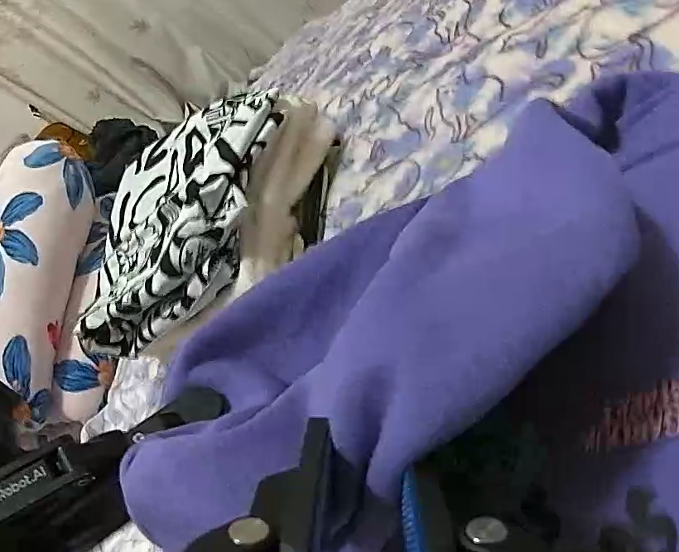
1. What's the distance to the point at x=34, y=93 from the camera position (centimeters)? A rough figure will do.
144 centimeters.
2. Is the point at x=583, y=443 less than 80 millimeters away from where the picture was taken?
No.
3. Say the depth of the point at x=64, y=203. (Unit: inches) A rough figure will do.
37 inches.
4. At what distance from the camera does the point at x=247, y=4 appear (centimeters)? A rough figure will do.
129 centimeters.
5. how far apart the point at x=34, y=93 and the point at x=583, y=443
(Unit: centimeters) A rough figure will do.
186 centimeters.
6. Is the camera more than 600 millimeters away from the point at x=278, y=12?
Yes.
